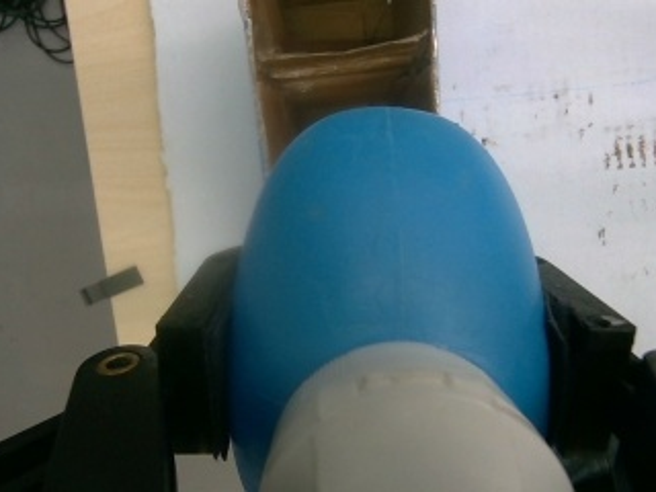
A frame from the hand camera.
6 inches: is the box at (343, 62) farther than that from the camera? Yes
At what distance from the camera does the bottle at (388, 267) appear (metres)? 0.072 metres
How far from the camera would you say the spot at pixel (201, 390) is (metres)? 0.073 metres
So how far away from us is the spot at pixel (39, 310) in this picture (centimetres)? 113.3 centimetres
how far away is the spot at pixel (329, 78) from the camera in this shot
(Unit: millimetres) 306 millimetres
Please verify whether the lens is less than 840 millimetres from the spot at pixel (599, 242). Yes
